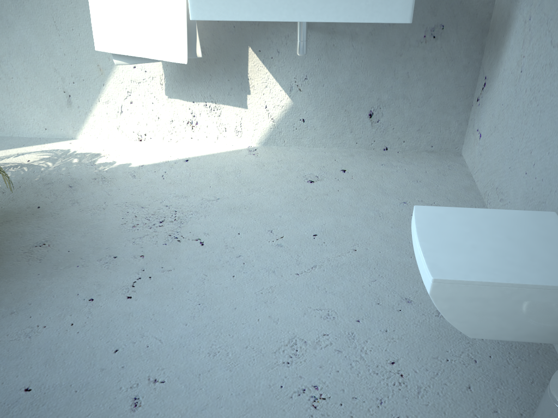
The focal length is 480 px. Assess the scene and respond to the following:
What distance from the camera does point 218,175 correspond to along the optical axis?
7.23ft

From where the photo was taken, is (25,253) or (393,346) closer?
(393,346)

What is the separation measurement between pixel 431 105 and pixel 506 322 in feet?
4.62

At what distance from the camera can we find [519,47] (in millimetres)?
1713

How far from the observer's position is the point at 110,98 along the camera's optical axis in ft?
7.87

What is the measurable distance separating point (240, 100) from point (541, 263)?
1625mm

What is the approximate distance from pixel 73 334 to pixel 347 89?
1554 mm

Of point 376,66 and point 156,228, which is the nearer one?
point 156,228

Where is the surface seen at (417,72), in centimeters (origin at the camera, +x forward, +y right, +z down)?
(218, 62, -62)

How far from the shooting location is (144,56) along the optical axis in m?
2.05

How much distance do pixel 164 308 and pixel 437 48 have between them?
1.58 metres

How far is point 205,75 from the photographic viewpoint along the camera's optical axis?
228 centimetres

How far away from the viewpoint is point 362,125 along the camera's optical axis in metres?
2.34

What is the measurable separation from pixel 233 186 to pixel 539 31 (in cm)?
127

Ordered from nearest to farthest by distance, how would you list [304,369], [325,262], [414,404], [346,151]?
[414,404], [304,369], [325,262], [346,151]

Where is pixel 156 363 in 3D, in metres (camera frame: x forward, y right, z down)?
(1.33, -0.34, 0.42)

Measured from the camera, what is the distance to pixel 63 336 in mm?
1409

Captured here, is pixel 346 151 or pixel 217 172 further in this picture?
pixel 346 151

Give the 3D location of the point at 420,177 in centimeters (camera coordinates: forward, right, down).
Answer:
(217, 64, -14)

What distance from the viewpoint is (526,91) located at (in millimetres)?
1634

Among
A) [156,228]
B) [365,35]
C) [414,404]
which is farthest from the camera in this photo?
[365,35]

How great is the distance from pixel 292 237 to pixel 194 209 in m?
0.44

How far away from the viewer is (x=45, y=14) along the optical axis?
2203 mm
